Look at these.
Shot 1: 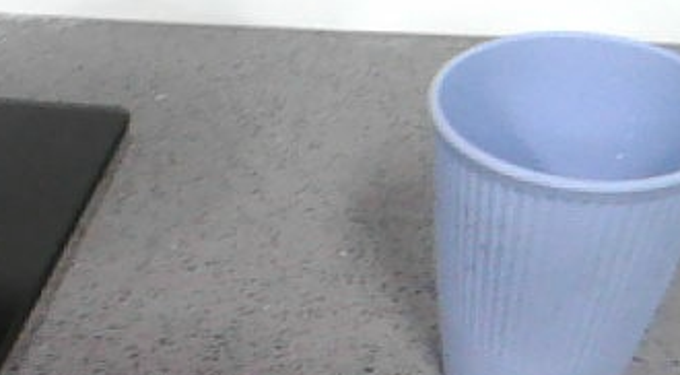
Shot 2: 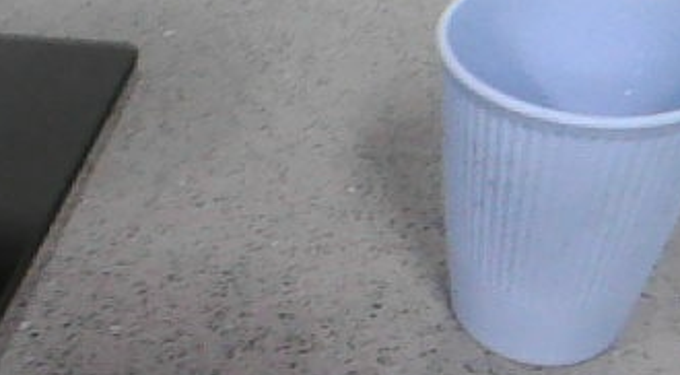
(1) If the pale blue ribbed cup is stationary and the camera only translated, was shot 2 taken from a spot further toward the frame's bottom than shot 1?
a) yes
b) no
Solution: a) yes
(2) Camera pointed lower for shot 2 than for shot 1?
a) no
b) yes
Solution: b) yes
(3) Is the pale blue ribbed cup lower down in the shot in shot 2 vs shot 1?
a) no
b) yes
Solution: a) no
